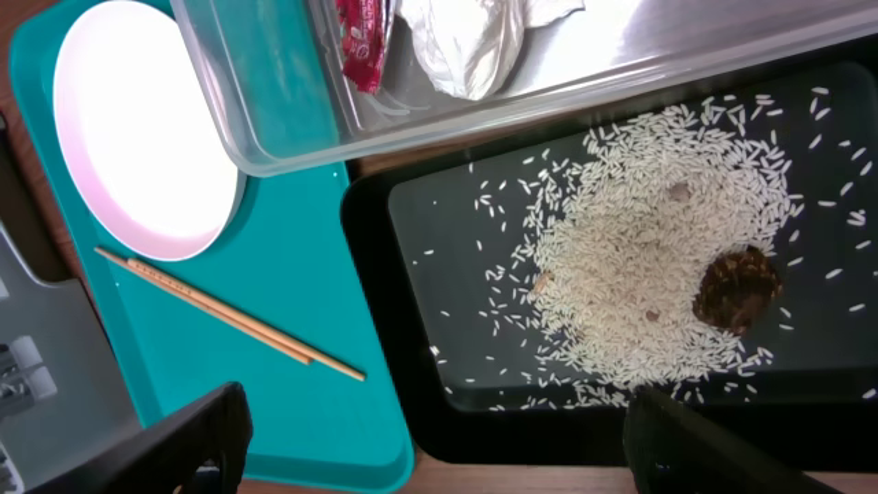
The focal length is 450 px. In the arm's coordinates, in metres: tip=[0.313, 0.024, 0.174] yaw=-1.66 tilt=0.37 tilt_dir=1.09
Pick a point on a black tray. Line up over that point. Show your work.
Black tray: at (810, 419)
Going straight down, the gripper lands at: (542, 222)
Gap right in the image ≈ 0.145 m
Gap up in the image ≈ -0.089 m
Image right, in the arm's axes = (cos(yaw), sin(yaw)) = (cos(-1.66), sin(-1.66)) = (-0.089, -0.996)
Image up, in the arm's axes = (-sin(yaw), cos(yaw)) = (0.996, -0.089)
Move = gap right × image right + gap up × image up = 0.145 × (-0.089, -0.996) + (-0.089) × (0.996, -0.089) = (-0.102, -0.136) m
Target = tip + move = (0.313, 0.024) + (-0.102, -0.136) = (0.211, -0.112) m
Length of the move = √((-0.102)² + (-0.136)²) = 0.170 m
Lined up already (within 0.02 m)? 0.170 ≥ 0.02, so no
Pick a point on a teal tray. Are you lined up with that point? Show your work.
Teal tray: at (276, 268)
Going straight down, the gripper lands at: (542, 222)
Gap right in the image ≈ -0.196 m
Gap up in the image ≈ -0.054 m
Image right, in the arm's axes = (cos(yaw), sin(yaw)) = (cos(-1.66), sin(-1.66)) = (-0.089, -0.996)
Image up, in the arm's axes = (-sin(yaw), cos(yaw)) = (0.996, -0.089)
Move = gap right × image right + gap up × image up = -0.196 × (-0.089, -0.996) + (-0.054) × (0.996, -0.089) = (-0.036, 0.200) m
Target = tip + move = (0.313, 0.024) + (-0.036, 0.200) = (0.277, 0.224) m
Length of the move = √((-0.036)² + 0.200²) = 0.203 m
Lined up (within 0.02 m)? 0.203 ≥ 0.02, so no
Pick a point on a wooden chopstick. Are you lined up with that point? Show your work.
Wooden chopstick: at (114, 258)
Going straight down, the gripper lands at: (542, 222)
Gap right in the image ≈ -0.375 m
Gap up in the image ≈ -0.067 m
Image right, in the arm's axes = (cos(yaw), sin(yaw)) = (cos(-1.66), sin(-1.66)) = (-0.089, -0.996)
Image up, in the arm's axes = (-sin(yaw), cos(yaw)) = (0.996, -0.089)
Move = gap right × image right + gap up × image up = -0.375 × (-0.089, -0.996) + (-0.067) × (0.996, -0.089) = (-0.033, 0.379) m
Target = tip + move = (0.313, 0.024) + (-0.033, 0.379) = (0.280, 0.403) m
Length of the move = √((-0.033)² + 0.379²) = 0.380 m
Lined up (within 0.02 m)? 0.380 ≥ 0.02, so no
